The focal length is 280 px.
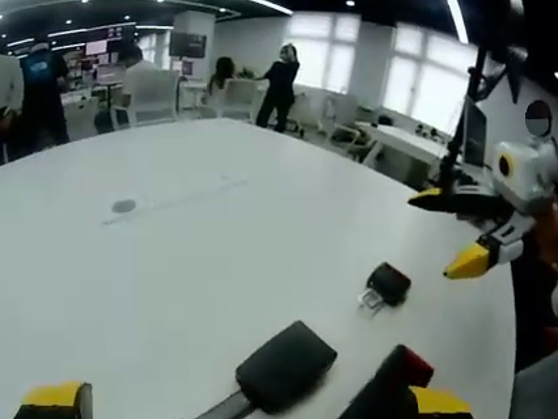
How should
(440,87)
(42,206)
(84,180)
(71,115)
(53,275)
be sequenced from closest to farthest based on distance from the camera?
(53,275) < (42,206) < (84,180) < (71,115) < (440,87)

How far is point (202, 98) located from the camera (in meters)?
3.05

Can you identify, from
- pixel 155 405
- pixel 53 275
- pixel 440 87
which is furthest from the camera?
pixel 440 87

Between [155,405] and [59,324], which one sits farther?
[59,324]

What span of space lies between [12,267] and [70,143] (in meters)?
0.65

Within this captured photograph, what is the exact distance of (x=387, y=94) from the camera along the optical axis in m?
4.06

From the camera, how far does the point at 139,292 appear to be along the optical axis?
9.95 inches

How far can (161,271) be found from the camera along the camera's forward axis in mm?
287

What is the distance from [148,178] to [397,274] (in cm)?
47.0

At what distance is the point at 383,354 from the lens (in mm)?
241

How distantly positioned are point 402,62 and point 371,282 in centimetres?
470.1

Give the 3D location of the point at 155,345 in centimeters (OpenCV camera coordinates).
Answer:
(-10.7, 11.7, 20.4)

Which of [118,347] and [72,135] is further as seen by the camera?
[72,135]

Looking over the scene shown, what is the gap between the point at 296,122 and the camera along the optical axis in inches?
172.65

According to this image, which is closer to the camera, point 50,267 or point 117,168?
point 50,267

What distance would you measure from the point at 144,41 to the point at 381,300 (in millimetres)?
6493

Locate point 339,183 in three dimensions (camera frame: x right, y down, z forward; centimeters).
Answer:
(14.5, -6.3, 65.2)

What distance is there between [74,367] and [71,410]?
170mm

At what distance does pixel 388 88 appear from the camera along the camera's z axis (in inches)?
158.58

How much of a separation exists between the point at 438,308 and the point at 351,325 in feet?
0.50

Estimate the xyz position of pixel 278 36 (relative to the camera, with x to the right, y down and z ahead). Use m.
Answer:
(0.113, -3.662, 4.999)

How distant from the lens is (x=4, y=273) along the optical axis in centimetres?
21.6

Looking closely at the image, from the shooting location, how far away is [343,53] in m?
4.35
